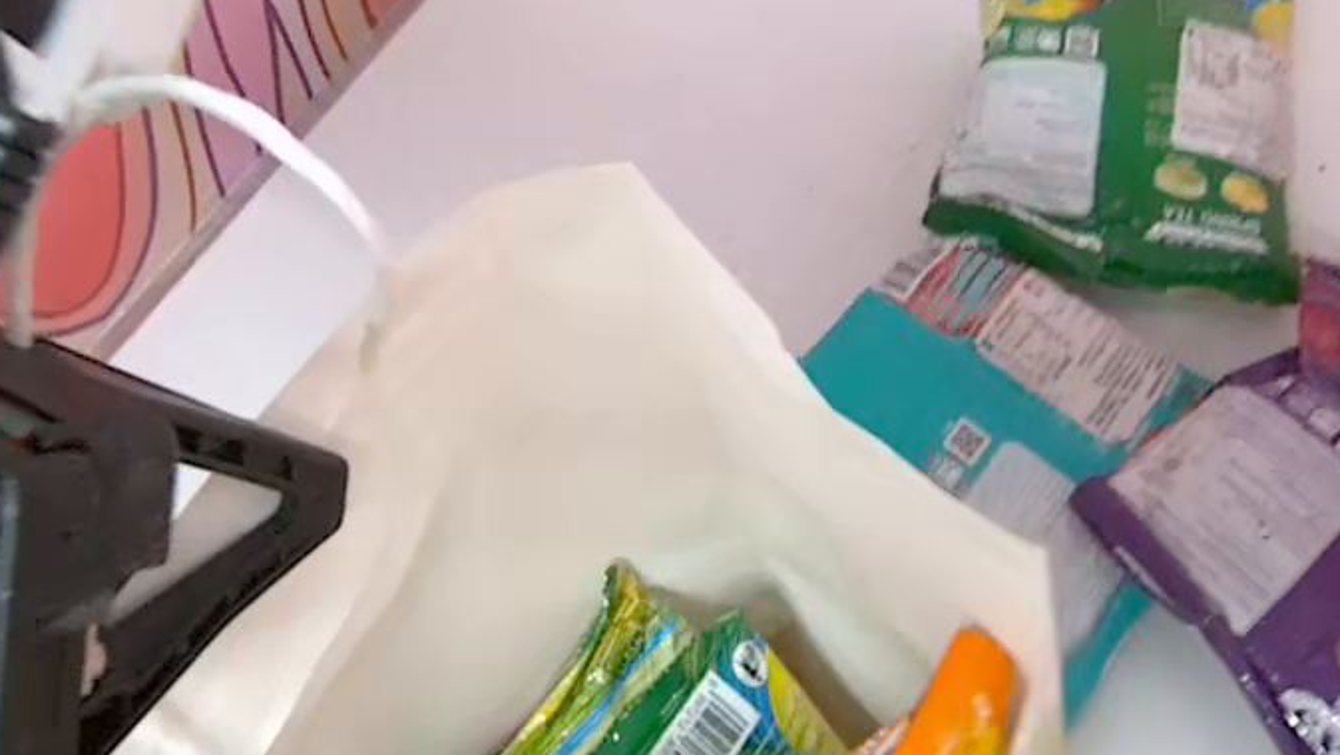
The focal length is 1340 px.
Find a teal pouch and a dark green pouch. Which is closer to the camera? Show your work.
Teal pouch: pixel (966, 379), depth ≈ 47.7 cm
Dark green pouch: pixel (1131, 130), depth ≈ 52.6 cm
Compare the depths: 47.7 < 52.6
Closer: teal pouch
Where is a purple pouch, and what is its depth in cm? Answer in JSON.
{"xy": [1317, 564], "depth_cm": 41.1}
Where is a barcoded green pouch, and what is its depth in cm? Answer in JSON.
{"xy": [697, 730], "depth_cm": 35.1}
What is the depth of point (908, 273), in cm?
50.7
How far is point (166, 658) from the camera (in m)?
0.25
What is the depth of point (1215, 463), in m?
0.43
